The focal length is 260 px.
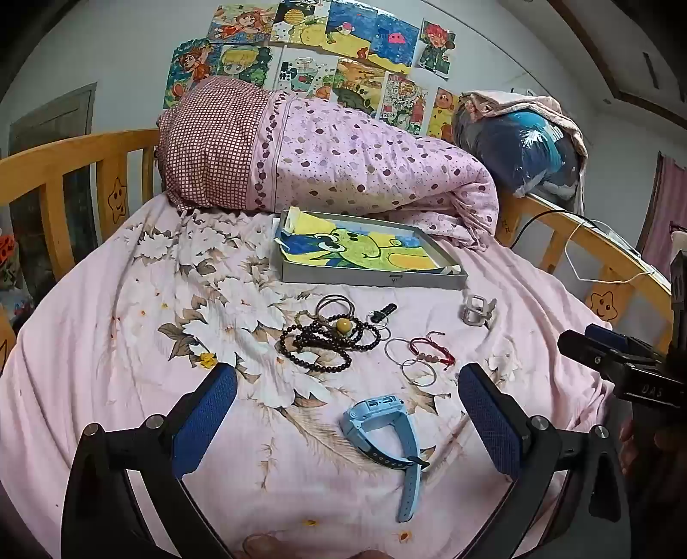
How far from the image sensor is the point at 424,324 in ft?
1.212

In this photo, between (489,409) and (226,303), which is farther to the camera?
(226,303)

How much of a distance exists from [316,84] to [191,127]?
81.3 centimetres

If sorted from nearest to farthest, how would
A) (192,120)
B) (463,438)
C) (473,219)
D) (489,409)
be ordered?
(489,409) < (463,438) < (192,120) < (473,219)

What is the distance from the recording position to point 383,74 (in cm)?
100.6

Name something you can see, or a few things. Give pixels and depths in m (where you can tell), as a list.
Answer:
- rolled pink quilt [343,163]: 0.544 m
- red cord bracelet [431,351]
- light-blue watch [381,430]: 0.211 m
- grey tray [373,279]: 0.420 m

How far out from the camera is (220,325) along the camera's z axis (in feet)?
0.916

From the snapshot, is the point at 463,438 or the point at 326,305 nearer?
the point at 463,438

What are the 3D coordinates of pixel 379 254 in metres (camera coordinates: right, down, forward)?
(0.073, -0.074, 0.543)

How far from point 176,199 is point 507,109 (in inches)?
39.27

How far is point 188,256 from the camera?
366 millimetres

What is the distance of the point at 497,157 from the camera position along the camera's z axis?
2.122 feet

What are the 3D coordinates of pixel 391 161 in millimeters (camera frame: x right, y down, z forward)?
(111, -307, 571)

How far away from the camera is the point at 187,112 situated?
1.517ft

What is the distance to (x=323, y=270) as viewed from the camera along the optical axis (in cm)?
39.2

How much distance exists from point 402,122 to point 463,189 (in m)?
0.842

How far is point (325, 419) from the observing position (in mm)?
209

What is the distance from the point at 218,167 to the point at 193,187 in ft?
0.248
